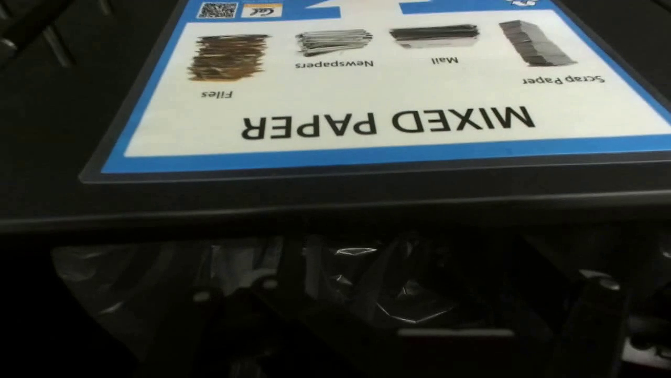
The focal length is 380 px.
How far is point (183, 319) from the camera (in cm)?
9.7
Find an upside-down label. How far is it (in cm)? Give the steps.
Pixel: (366, 89)
Edges: (143, 87), (622, 68)
Apparent span = √((622 − 143)² + (87 − 68)²) = 479 px
Physical span ≈ 28.3 cm
Distance = focal length × physical span / apparent span = 380 × 28.3 / 479 = 22.5 cm
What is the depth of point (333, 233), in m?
0.171
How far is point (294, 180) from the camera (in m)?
0.172
